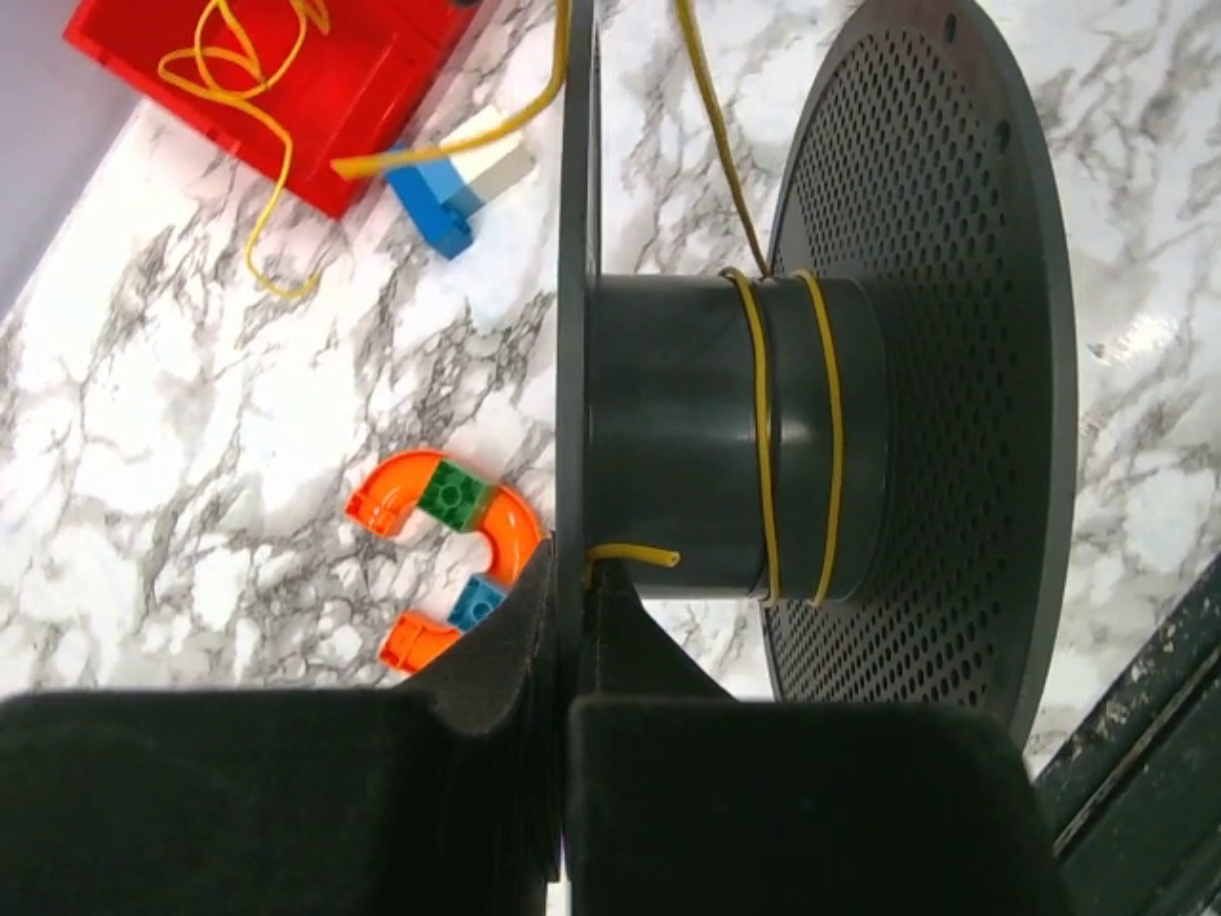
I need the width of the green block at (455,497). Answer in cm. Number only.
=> 3.7
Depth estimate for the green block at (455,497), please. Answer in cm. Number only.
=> 42.7
